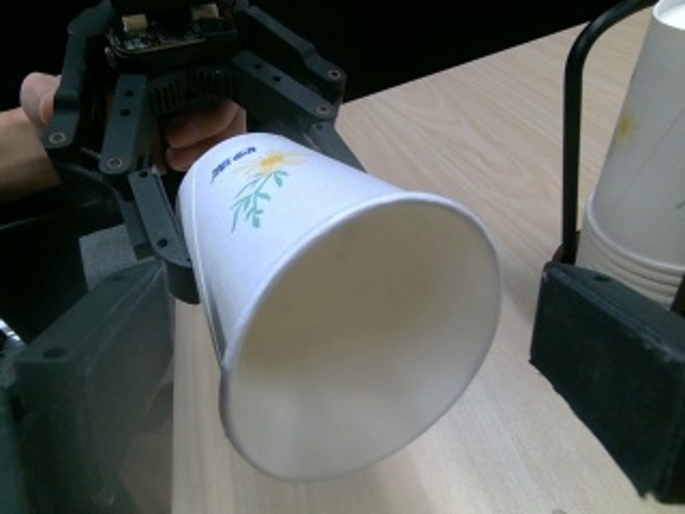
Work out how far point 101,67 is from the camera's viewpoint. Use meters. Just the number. 0.172
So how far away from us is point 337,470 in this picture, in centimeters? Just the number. 10.5
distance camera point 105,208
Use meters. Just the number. 0.345
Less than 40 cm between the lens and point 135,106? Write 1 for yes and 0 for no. 1
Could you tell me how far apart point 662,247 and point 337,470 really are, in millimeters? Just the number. 146
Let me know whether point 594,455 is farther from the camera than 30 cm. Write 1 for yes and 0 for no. 0
